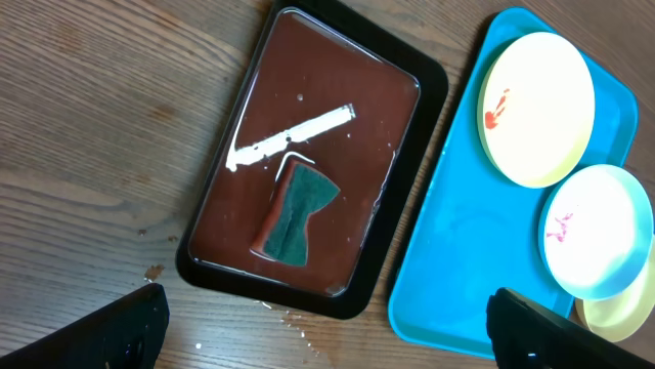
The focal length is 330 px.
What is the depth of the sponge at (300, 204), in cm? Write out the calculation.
Actual size ≈ 9.5 cm
Opposite edges: (277, 260), (315, 170)
Apparent size = √((315 - 277)² + (260 - 170)²) = 98 px
Distance from the camera = focal length × actual size / apparent size = 330 × 9.5 / 98 = 32.0 cm
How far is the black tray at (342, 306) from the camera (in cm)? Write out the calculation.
Actual size ≈ 19.2 cm
Opposite edges: (226, 128), (406, 196)
Apparent size = √((406 - 226)² + (196 - 128)²) = 192 px
Distance from the camera = focal length × actual size / apparent size = 330 × 19.2 / 192 = 33.0 cm
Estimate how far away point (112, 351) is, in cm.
7.2
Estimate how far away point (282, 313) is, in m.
0.344
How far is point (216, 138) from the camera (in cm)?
30.3
